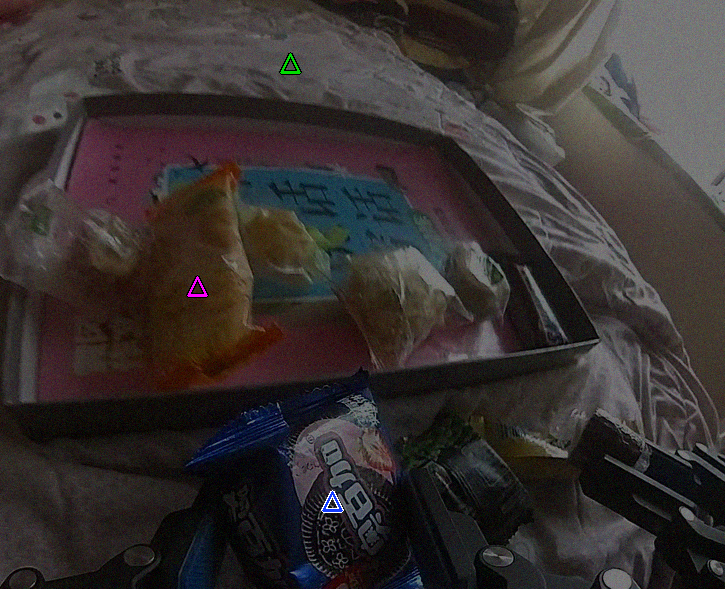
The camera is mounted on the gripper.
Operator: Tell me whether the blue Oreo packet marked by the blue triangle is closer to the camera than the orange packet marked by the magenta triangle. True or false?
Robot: true
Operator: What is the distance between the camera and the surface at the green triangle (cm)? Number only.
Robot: 50.8
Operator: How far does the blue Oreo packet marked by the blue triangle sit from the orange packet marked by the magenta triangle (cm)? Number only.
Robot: 8.5
